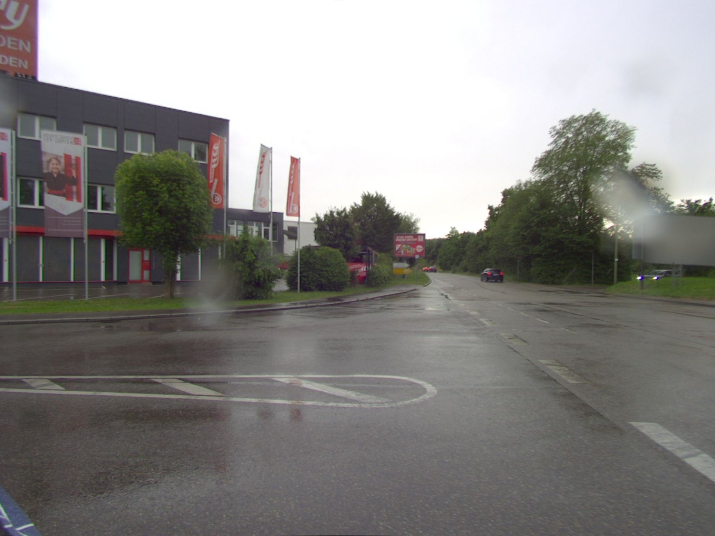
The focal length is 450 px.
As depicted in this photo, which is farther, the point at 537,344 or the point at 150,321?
the point at 150,321

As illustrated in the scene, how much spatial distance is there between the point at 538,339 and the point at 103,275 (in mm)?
27643

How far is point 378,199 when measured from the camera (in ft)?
191

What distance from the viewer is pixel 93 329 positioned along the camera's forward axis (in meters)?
11.3

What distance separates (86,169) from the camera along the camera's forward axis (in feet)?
57.7

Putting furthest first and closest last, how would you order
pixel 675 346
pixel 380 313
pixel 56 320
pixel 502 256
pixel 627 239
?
pixel 502 256
pixel 627 239
pixel 380 313
pixel 56 320
pixel 675 346

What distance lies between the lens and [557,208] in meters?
41.9

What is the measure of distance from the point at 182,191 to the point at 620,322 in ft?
50.6

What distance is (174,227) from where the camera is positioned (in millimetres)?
17278

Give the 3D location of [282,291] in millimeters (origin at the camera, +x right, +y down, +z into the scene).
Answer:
(-4395, 1313, 26034)

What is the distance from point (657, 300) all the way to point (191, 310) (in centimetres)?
2116

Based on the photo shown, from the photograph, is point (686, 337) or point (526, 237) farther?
point (526, 237)

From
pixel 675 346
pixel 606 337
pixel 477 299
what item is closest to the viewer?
pixel 675 346

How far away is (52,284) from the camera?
26461 millimetres

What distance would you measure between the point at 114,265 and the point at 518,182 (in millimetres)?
46717

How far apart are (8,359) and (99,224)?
2397cm

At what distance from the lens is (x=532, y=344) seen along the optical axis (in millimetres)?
8691

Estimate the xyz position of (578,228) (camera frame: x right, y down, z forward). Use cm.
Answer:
(1973, -349, 4048)

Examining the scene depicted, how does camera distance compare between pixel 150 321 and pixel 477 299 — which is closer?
pixel 150 321

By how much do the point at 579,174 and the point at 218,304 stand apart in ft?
120

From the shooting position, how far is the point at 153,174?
55.8 feet

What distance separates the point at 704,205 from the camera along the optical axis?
104 ft

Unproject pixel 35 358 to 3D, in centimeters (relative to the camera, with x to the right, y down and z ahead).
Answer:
(-568, 154, 768)
